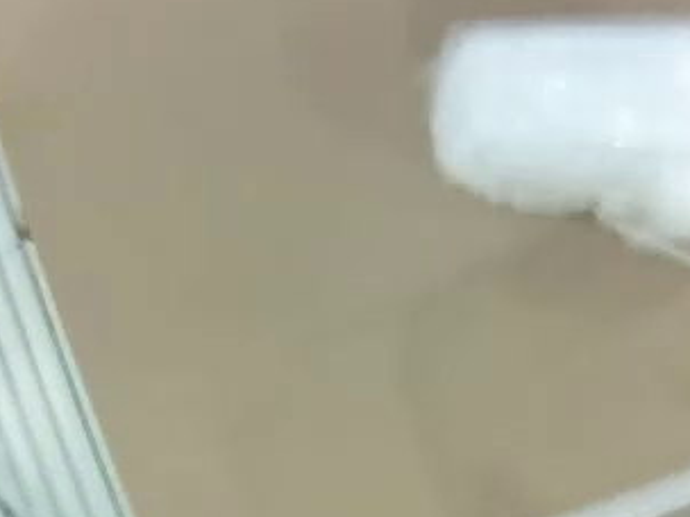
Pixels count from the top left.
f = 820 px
<question>What depth would a depth sensor at the camera report for the spot at pixel (318, 502) in centimeters?</question>
<answer>42.4</answer>
<question>Distance of the spot at pixel (309, 475) from camera < 30 cm?</question>
<answer>no</answer>
<question>What's the depth of the spot at pixel (41, 429) in this frame in centimeters?</question>
<answer>64.0</answer>
